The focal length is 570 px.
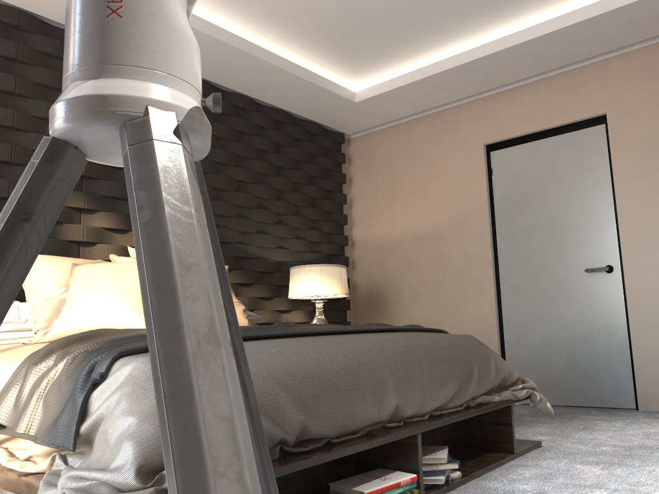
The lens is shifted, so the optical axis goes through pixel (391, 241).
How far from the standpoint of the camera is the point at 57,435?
4.79 feet

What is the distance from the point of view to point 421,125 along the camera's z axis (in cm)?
510

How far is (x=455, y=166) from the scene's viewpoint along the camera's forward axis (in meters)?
4.84

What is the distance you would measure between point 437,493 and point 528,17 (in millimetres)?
3165

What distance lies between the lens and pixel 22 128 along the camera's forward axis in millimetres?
3145

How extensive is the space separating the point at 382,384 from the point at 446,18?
2808 mm

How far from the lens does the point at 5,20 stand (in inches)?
124

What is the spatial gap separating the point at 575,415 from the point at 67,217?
132 inches

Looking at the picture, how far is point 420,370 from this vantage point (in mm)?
2143

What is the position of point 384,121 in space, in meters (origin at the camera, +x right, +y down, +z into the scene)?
(-0.07, -1.10, 5.21)

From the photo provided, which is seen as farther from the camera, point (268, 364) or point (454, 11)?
point (454, 11)

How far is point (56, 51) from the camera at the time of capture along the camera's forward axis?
11.0ft

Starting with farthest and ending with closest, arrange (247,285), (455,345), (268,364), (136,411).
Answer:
(247,285)
(455,345)
(268,364)
(136,411)

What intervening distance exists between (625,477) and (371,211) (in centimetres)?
356

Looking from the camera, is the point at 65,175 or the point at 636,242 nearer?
the point at 65,175

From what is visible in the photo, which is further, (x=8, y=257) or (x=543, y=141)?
(x=543, y=141)

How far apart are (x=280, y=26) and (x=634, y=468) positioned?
3.34 m

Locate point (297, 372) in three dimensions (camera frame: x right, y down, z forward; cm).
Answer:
(-28, 39, 168)

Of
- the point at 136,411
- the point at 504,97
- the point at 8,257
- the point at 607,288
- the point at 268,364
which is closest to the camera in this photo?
the point at 8,257

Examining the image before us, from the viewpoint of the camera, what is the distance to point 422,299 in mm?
4912

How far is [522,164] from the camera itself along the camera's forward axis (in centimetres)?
452

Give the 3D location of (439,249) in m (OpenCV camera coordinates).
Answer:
(0.41, 0.07, 4.86)

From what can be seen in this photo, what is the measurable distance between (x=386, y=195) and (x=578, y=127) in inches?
71.9
